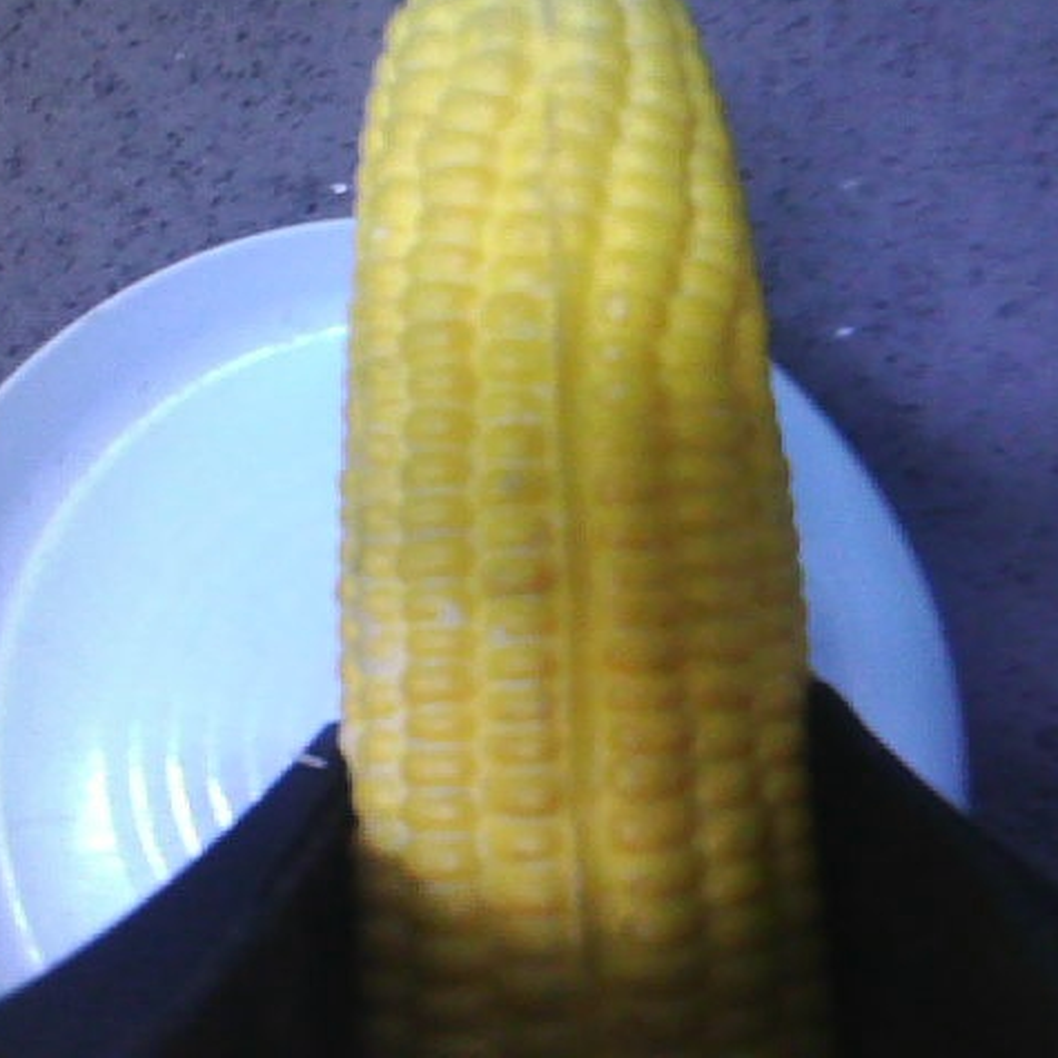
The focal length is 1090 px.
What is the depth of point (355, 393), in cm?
10.6
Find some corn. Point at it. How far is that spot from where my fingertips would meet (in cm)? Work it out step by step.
Where the fingertips would meet: at (597, 798), depth ~ 11.7 cm
Corn: at (566, 526), depth ~ 9.3 cm
Forward = object depth - fingertip depth = 9.3 - 11.7 = -2.4 cm
Right of the fingertips ~ -0.3 cm
Down from the fingertips ~ -2.9 cm
Distance = sqrt(forward**2 + right**2 + down**2) = sqrt((-2.4)**2 + (-0.3)**2 + (-2.9)**2) = 3.8 cm
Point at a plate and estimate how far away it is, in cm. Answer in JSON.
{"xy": [112, 660], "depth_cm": 20.3}
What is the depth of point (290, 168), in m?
0.227
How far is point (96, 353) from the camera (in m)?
0.200
